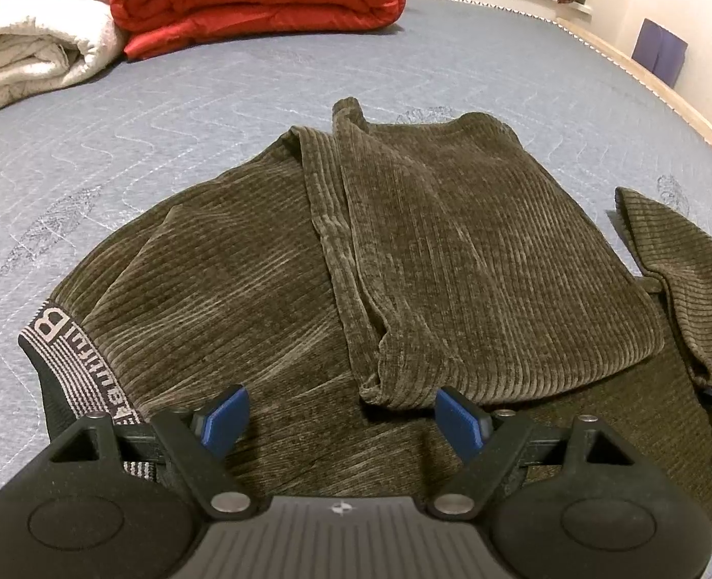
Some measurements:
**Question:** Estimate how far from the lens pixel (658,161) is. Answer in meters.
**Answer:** approximately 0.491 m

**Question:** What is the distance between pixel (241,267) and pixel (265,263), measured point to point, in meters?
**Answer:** approximately 0.018 m

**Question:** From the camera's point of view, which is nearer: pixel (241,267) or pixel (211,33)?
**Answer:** pixel (241,267)

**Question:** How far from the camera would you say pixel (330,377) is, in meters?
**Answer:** approximately 0.213 m

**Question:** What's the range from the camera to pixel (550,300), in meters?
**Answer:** approximately 0.243 m

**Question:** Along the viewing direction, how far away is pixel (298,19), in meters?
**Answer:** approximately 0.630 m

